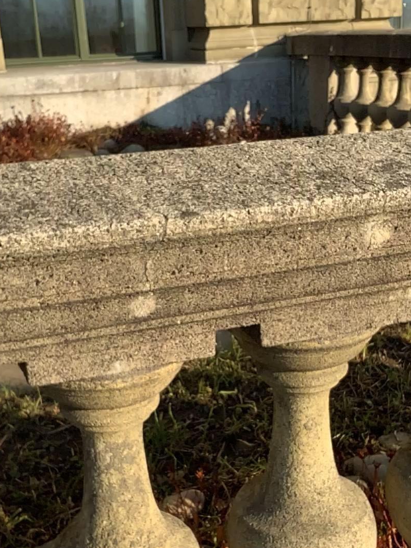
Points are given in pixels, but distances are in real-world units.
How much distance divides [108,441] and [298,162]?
1.24ft

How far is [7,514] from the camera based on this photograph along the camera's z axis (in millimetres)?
1598

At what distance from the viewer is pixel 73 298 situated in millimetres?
758

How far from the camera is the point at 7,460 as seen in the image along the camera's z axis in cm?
182

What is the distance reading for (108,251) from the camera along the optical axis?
2.39 feet

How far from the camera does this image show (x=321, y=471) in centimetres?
109

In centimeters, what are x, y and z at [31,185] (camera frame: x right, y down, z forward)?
(-16, -8, 78)

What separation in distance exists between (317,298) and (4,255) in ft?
1.16

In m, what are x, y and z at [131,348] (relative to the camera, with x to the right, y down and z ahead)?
(-0.08, 0.08, 0.86)

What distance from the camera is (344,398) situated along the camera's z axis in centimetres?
202

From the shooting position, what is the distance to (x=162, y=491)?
1.68 meters

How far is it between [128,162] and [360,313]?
31 centimetres

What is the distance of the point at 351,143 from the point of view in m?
0.90

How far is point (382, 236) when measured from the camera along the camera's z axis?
2.75 ft

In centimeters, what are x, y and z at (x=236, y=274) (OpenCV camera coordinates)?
(3, 0, 81)
